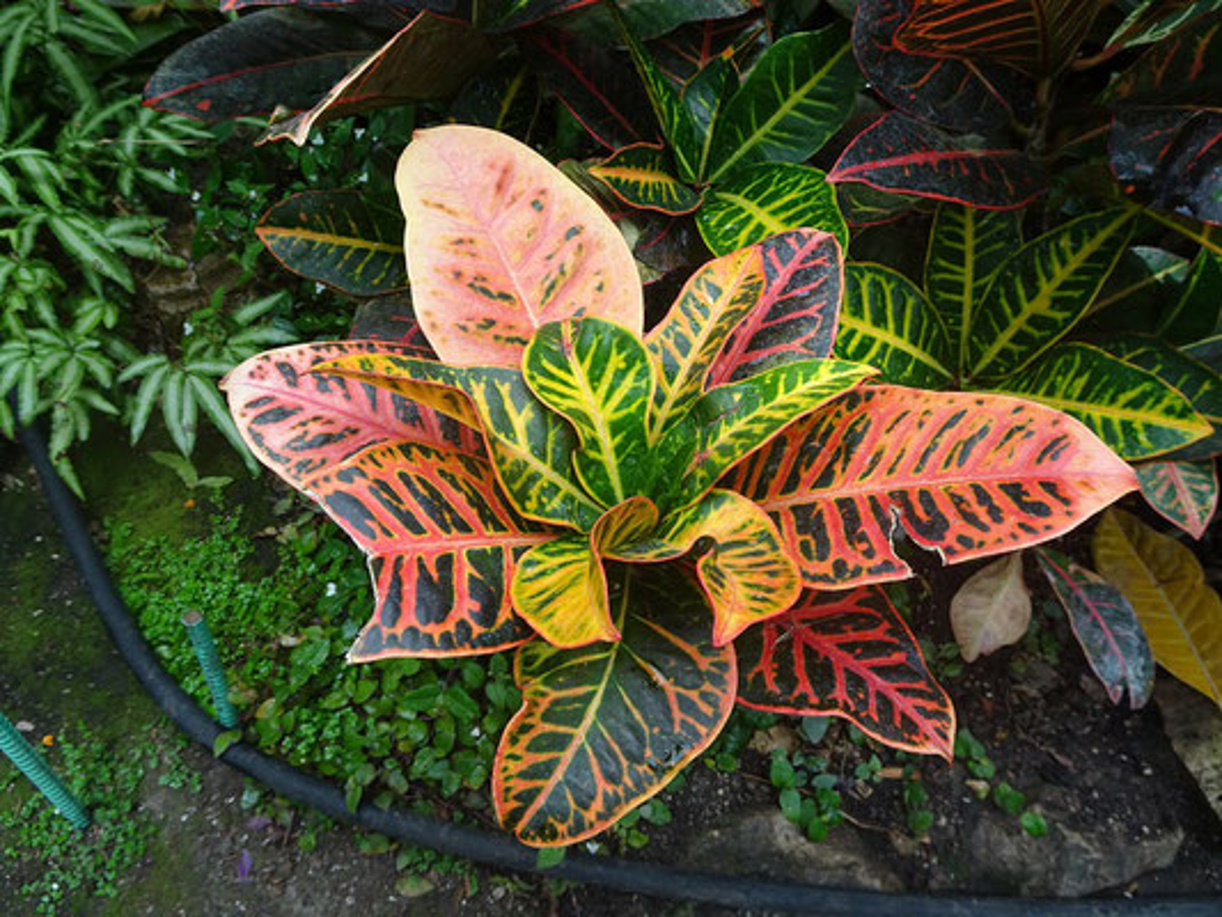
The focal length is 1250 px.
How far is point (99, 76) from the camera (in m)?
1.008
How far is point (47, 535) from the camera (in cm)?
96.9
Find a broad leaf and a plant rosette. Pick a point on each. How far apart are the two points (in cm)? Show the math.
Broad leaf: at (925, 477), depth ≈ 59.2 cm
Plant rosette: at (640, 484), depth ≈ 63.2 cm
Difference across the image ≈ 13.3 cm
Depth difference = 63.2 - 59.2 = 4.0 cm
Distance = √(difference across the image² + depth difference²) = √(13.3² + 4.0²) = 13.9 cm
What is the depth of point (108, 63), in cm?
100.7
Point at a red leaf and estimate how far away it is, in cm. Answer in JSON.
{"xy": [847, 670], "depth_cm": 65.9}
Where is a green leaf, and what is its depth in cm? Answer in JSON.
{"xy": [1113, 400], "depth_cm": 71.3}
